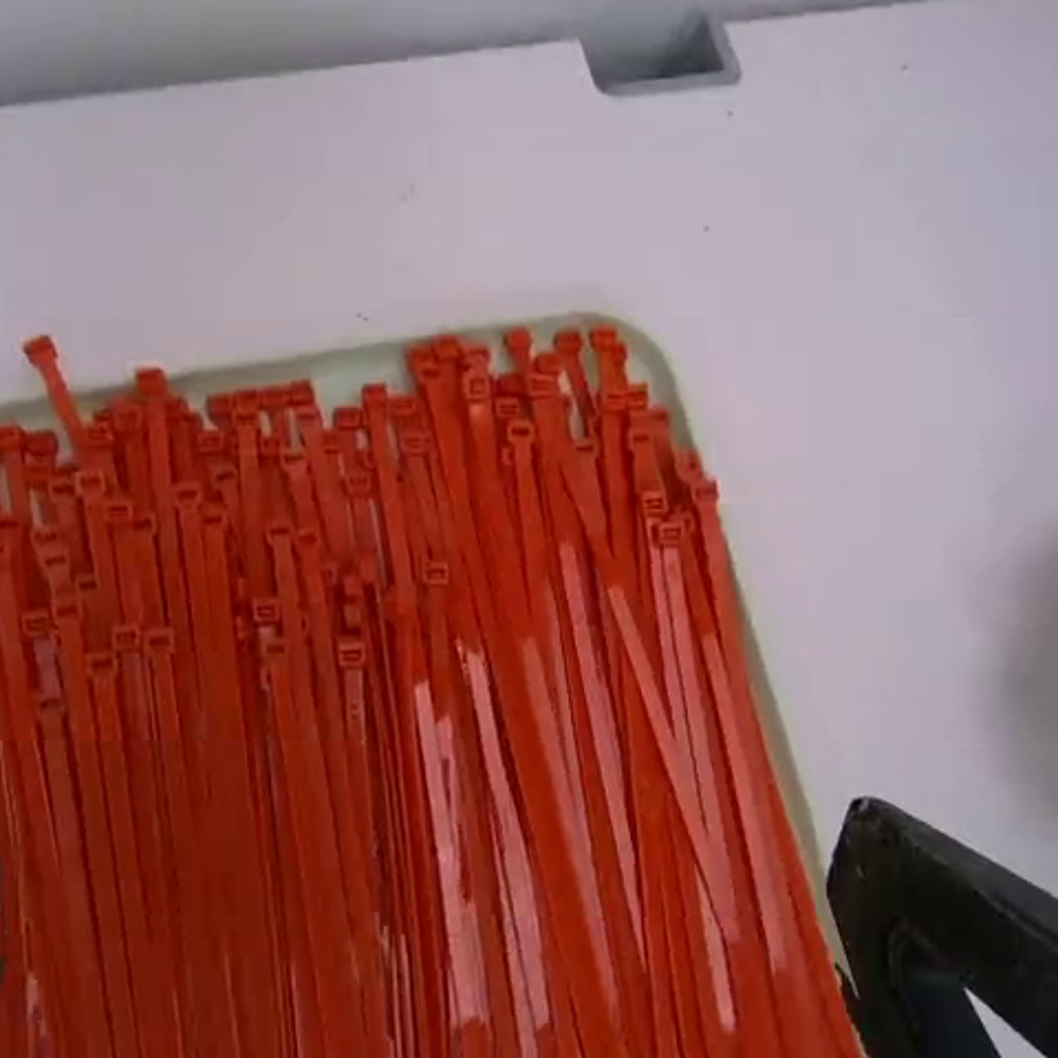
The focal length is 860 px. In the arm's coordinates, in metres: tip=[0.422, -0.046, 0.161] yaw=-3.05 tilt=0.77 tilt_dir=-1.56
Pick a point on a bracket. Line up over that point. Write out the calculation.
Bracket: at (660, 47)
Where the gripper would land: (370, 827)
Gap right in the image: about 0.127 m
Gap up in the image: about 0.331 m
Image right, in the arm's axes = (cos(yaw), sin(yaw)) = (cos(-3.05), sin(-3.05)) = (-0.996, -0.091)
Image up, in the arm's axes = (-sin(yaw), cos(yaw)) = (0.091, -0.996)
Move = gap right * image right + gap up * image up = 0.127 * (-0.996, -0.091) + 0.331 * (0.091, -0.996) = (-0.096, -0.341) m
Goal = tip + move = (0.422, -0.046) + (-0.096, -0.341) = (0.326, -0.387) m
Length of the move = sqrt((-0.096)^2 + (-0.341)^2) = 0.354 m
Already lined up (within 0.02 m)? 0.354 >= 0.02, so no
